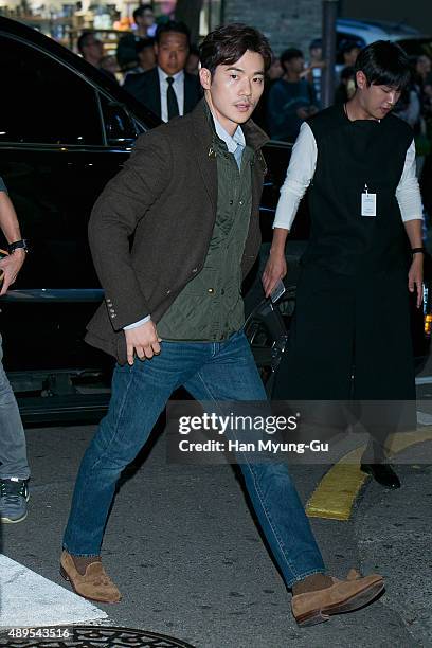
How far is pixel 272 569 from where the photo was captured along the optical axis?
198 inches

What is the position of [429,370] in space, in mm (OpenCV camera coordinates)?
(1298, 280, 8516)

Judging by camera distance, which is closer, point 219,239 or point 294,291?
point 219,239

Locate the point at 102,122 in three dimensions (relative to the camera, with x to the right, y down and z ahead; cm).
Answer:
(-52, -92, 635)

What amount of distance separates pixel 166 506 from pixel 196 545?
52 centimetres

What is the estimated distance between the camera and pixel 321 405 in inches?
242

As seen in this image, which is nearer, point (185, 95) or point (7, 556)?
point (7, 556)

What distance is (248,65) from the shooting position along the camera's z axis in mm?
4219

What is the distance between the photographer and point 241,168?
4.40 metres

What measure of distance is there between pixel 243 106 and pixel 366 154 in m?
1.58

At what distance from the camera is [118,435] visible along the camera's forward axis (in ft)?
14.6

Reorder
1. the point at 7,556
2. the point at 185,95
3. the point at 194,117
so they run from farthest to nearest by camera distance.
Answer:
the point at 185,95
the point at 7,556
the point at 194,117

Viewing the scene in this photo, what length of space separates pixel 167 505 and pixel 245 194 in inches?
71.7

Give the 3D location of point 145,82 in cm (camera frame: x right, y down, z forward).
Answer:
(-47, -163, 942)

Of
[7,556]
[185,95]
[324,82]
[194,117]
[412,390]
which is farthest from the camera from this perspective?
[324,82]

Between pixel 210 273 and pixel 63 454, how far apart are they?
93.7 inches

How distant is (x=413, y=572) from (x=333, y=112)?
1.96m

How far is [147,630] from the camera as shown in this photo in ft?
14.5

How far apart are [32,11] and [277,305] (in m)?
13.2

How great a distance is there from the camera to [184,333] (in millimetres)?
4367

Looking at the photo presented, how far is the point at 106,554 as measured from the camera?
5.13 m

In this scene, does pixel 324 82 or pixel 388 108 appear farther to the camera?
pixel 324 82

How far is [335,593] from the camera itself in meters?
4.38
